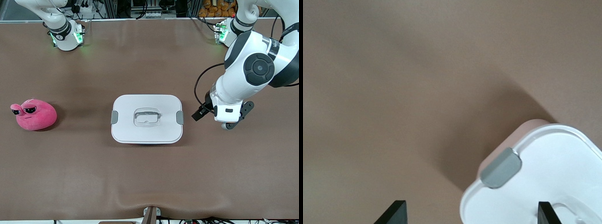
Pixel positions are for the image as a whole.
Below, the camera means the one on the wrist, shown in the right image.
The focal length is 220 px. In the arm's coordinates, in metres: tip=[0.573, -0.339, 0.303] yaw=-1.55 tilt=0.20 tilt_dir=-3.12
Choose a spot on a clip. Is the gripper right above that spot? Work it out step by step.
Clip: pixel (500, 168)
Going straight down, the gripper lands at: (480, 117)
Error right in the image: about 0.030 m
Error up in the image: about -0.038 m
Image right, in the arm's axes = (cos(yaw), sin(yaw)) = (cos(-1.55), sin(-1.55)) = (0.021, -1.000)
Image up, in the arm's axes = (-sin(yaw), cos(yaw)) = (1.000, 0.021)
Move = error right * image right + error up * image up = 0.030 * (0.021, -1.000) + (-0.038) * (1.000, 0.021) = (-0.037, -0.031) m
Goal = tip + move = (0.573, -0.339) + (-0.037, -0.031) = (0.536, -0.370) m
Length of the move = sqrt((-0.037)^2 + (-0.031)^2) = 0.048 m
Lined up (within 0.02 m)? 0.048 >= 0.02, so no
